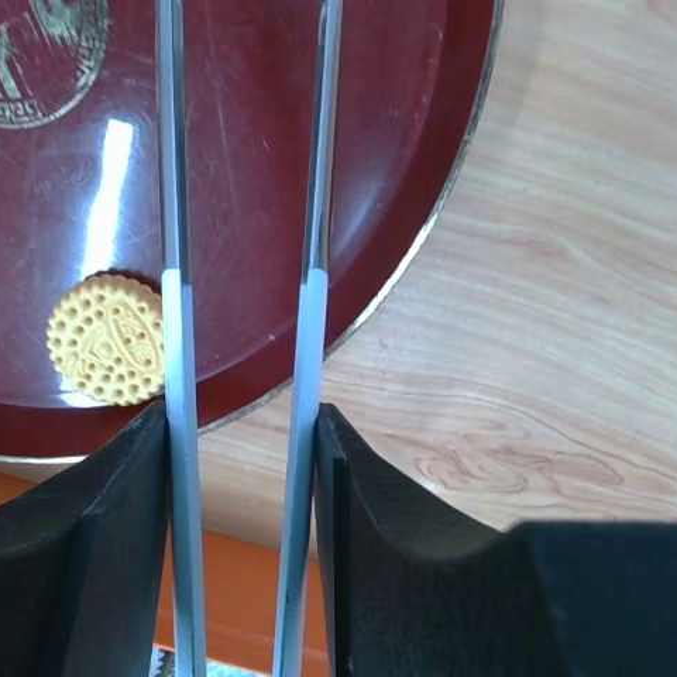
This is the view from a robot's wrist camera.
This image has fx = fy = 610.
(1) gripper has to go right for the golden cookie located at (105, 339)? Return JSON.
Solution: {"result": false}
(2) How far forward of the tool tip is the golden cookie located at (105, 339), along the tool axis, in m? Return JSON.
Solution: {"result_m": 0.057}
